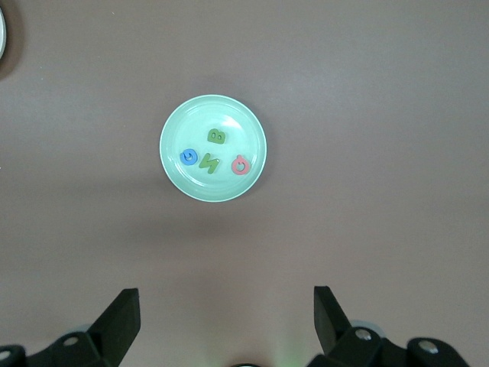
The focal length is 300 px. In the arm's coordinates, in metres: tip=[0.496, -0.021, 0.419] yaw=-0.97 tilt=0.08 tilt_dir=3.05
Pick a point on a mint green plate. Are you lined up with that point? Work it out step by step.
Mint green plate: at (212, 141)
Spot straight below the gripper: (249, 178)
Gap right in the image ≈ -0.069 m
Gap up in the image ≈ 0.069 m
Image right, in the arm's axes = (cos(yaw), sin(yaw)) = (cos(-0.97), sin(-0.97)) = (0.565, -0.825)
Image up, in the arm's axes = (-sin(yaw), cos(yaw)) = (0.825, 0.565)
Move = gap right · image right + gap up · image up = -0.069 · (0.565, -0.825) + 0.069 · (0.825, 0.565) = (0.018, 0.096) m
Goal = tip + move = (0.496, -0.021) + (0.018, 0.096) = (0.514, 0.075) m
Length of the move = √(0.018² + 0.096²) = 0.098 m
Lined up (within 0.02 m)? 0.098 ≥ 0.02, so no
